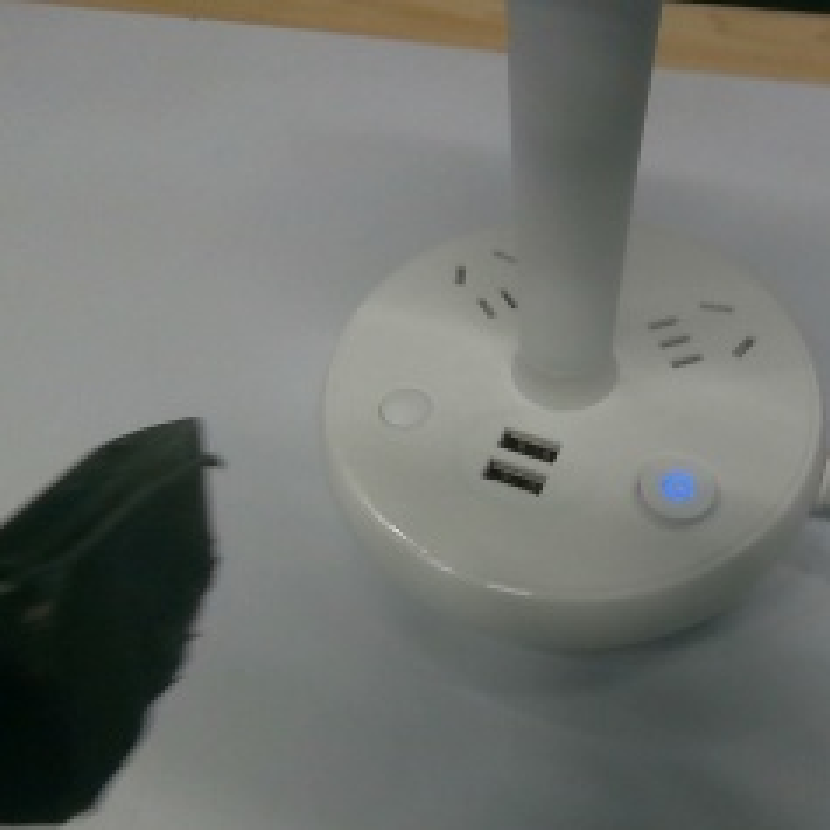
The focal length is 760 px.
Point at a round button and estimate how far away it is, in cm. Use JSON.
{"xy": [681, 488], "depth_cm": 15.9}
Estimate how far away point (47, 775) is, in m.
0.063
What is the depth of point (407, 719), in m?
0.165
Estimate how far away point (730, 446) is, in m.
0.166
